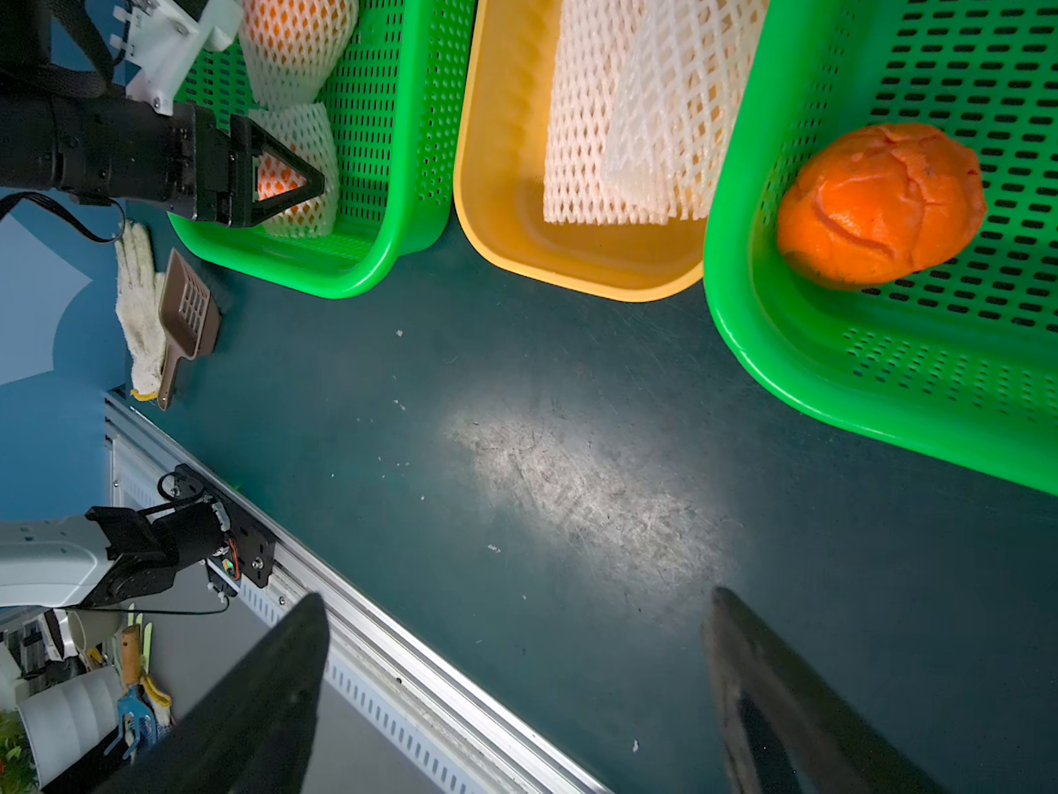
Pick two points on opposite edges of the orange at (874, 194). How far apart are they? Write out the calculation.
Real size ≈ 6.0 cm
Opposite edges: (852, 132), (903, 275)
Apparent size = √((903 - 852)² + (275 - 132)²) = 152 px
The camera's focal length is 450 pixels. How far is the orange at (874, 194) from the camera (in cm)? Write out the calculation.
Distance = focal length · real size / apparent size = 450 · 6.0 / 152 = 17.8 cm
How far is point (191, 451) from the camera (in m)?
0.604
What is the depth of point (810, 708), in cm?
6.6
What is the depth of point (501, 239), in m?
0.284
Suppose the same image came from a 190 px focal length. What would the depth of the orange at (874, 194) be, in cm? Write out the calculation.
Distance = focal length · real size / apparent size = 190 · 6.0 / 152 = 7.5 cm
